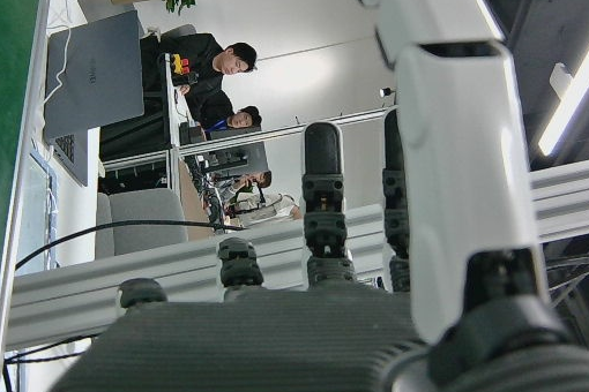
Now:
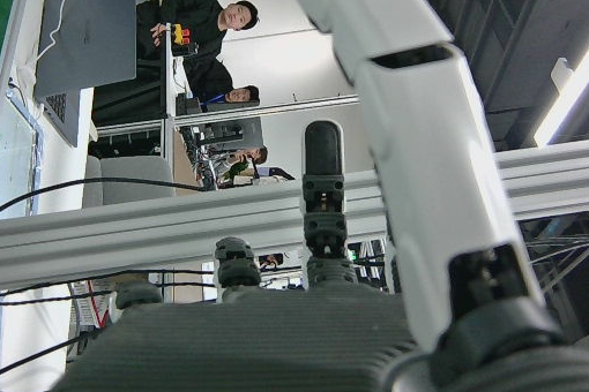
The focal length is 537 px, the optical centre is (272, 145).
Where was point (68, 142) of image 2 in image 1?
[79, 182]
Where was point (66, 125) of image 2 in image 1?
[75, 165]
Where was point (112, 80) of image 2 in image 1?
[119, 118]
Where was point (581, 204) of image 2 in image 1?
out of view
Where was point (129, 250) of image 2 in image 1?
hidden
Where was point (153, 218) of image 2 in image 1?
[180, 262]
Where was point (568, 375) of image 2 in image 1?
on the gripper
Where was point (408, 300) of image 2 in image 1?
on the gripper
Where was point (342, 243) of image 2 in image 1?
on the gripper
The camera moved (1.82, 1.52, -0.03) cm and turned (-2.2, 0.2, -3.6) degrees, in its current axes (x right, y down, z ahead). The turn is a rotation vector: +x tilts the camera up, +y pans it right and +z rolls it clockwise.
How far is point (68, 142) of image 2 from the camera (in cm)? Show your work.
Same point in image 1: (79, 182)
Lens distortion: small
Without the rotation = (79, 182) rotated by (2.2, -0.2, 3.6) degrees = (76, 149)
Disparity in x = 76 - 68 = 8 px, too small to triangulate
Depth: about 130.3 cm
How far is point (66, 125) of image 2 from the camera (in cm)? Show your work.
Same point in image 1: (75, 165)
Lens distortion: small
Without the rotation = (75, 165) rotated by (2.2, -0.2, 3.6) degrees = (73, 132)
Disparity in x = 73 - 66 = 7 px, too small to triangulate
Depth: about 129.5 cm
